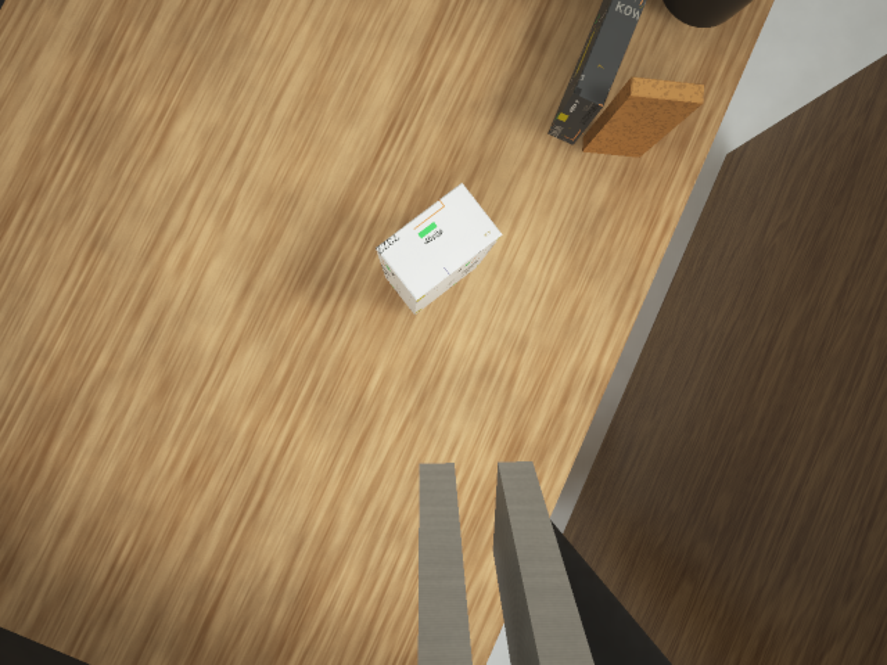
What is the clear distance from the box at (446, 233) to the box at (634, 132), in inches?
4.7

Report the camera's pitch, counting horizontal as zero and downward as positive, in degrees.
86

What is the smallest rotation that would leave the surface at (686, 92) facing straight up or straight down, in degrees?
1

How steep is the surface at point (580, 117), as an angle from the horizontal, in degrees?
90

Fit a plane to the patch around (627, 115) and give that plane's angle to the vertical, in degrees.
0

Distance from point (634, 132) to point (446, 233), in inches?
6.9

